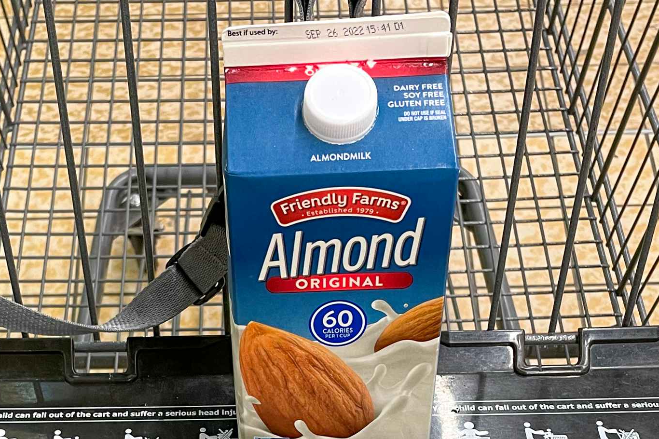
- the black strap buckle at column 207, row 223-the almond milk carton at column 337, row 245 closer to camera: the almond milk carton
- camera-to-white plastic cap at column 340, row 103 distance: 61.5 centimetres
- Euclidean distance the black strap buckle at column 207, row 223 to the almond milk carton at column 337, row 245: 15.2 centimetres
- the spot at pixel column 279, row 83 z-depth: 63.4 centimetres
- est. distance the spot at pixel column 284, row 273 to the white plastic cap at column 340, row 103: 8.5 centimetres
